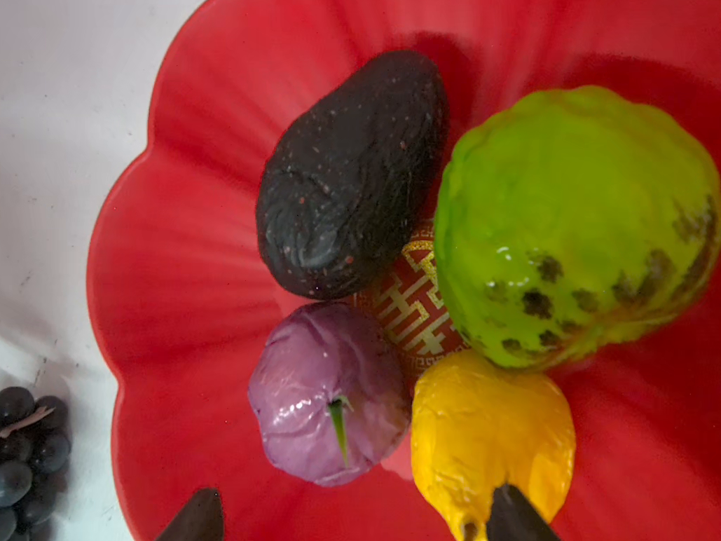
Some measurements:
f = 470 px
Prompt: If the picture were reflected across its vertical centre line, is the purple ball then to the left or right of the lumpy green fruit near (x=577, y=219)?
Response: right

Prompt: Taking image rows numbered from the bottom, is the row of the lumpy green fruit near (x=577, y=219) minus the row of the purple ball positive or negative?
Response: positive

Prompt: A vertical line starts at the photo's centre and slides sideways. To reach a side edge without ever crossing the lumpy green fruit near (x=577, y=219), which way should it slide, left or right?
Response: left

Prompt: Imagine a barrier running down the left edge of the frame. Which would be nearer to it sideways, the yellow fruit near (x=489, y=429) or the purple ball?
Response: the purple ball

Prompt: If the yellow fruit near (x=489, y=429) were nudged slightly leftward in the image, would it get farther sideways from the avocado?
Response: no

